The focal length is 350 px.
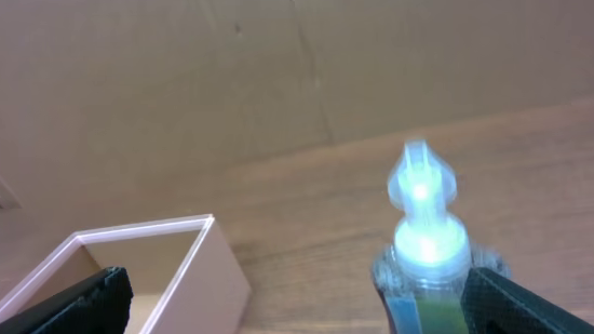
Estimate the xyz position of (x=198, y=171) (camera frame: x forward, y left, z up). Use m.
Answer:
(0.719, 0.203, -0.009)

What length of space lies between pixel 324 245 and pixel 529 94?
40.7 cm

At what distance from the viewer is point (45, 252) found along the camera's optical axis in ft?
2.00

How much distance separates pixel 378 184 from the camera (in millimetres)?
489

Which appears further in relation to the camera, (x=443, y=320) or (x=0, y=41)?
(x=0, y=41)

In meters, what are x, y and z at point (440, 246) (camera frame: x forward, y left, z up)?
(0.192, -0.078, -0.043)

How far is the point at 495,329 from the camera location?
0.272ft

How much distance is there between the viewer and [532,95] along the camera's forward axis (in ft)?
1.78

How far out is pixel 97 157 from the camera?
2.455ft

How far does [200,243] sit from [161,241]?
0.286 feet

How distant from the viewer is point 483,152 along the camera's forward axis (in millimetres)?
480

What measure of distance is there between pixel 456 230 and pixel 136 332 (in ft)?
1.16

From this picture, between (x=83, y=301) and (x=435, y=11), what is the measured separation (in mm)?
556

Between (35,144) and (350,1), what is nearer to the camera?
(350,1)

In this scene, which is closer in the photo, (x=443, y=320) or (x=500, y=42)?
(x=443, y=320)

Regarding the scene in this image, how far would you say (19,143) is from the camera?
0.76 m

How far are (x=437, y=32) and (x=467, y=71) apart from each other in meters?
0.08

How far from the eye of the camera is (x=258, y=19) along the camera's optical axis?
0.55 meters

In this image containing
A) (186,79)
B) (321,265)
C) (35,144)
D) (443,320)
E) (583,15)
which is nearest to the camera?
(443,320)

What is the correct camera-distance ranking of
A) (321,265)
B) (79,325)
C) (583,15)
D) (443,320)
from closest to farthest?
(79,325) → (443,320) → (321,265) → (583,15)

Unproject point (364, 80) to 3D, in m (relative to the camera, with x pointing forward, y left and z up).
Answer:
(0.570, -0.110, 0.141)

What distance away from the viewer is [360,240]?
404 mm

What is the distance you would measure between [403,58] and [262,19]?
8.98 inches
